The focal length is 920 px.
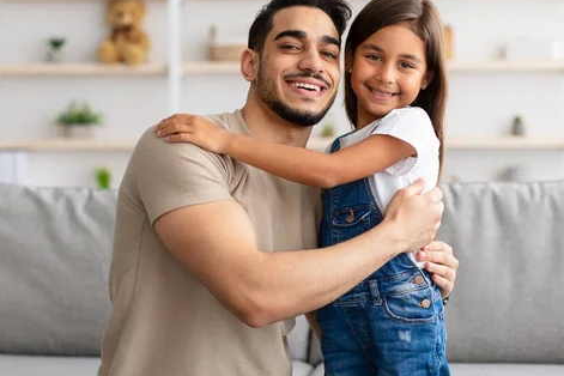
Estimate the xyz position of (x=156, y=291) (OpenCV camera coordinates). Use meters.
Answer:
(-0.23, 0.19, 1.68)

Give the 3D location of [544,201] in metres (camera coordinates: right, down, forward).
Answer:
(0.73, 0.04, 2.53)

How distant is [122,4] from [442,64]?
13.3ft

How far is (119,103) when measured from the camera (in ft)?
19.5

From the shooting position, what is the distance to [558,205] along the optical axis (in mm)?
2520

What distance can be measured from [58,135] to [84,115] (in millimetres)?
340

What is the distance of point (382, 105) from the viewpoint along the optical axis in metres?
1.96

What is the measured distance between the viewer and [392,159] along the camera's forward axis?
1.77 metres

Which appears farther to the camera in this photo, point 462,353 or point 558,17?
point 558,17

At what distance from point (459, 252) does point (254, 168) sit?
923 mm

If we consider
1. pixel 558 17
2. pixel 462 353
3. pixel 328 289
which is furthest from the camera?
pixel 558 17

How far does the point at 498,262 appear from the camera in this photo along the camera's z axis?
2487 mm

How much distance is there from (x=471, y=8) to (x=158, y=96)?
2057mm

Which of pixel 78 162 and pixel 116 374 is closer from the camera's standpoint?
pixel 116 374

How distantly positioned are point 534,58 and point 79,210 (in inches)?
144

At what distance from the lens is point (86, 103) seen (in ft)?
19.5

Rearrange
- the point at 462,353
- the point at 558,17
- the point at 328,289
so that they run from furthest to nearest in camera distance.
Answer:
the point at 558,17
the point at 462,353
the point at 328,289

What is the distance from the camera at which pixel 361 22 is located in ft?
6.63

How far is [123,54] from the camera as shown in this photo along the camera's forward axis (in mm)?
5730

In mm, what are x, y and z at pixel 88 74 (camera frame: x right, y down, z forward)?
(-1233, -720, 5864)

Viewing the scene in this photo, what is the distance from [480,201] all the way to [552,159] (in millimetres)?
3324

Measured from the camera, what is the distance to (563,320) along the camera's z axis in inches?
95.8

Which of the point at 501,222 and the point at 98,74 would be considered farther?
the point at 98,74
